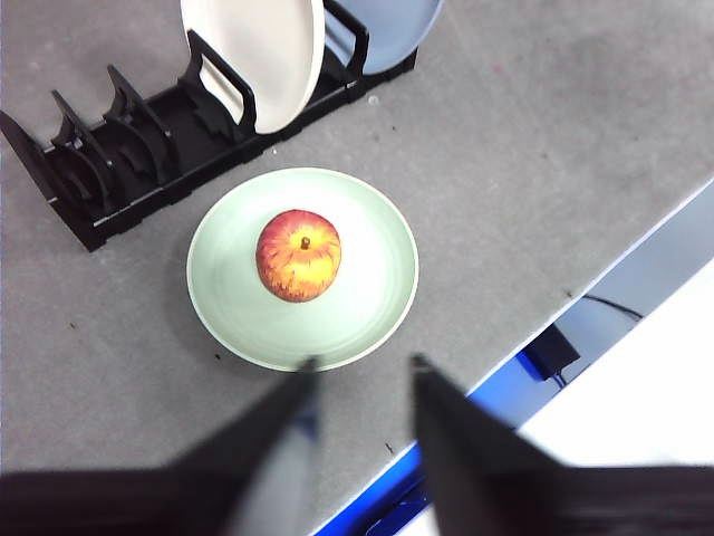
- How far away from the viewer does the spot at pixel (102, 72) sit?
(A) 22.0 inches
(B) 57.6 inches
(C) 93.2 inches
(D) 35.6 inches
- (A) 22.0 inches
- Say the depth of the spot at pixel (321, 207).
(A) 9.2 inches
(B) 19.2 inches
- (B) 19.2 inches
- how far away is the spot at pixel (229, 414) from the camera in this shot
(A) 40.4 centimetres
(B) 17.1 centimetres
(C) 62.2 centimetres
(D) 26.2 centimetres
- (A) 40.4 centimetres
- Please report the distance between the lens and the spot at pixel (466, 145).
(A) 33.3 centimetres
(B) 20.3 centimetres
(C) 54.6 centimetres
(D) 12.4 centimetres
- (C) 54.6 centimetres
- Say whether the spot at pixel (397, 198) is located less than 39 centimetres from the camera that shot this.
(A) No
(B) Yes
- (A) No
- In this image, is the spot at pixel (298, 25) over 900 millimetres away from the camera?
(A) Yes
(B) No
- (B) No
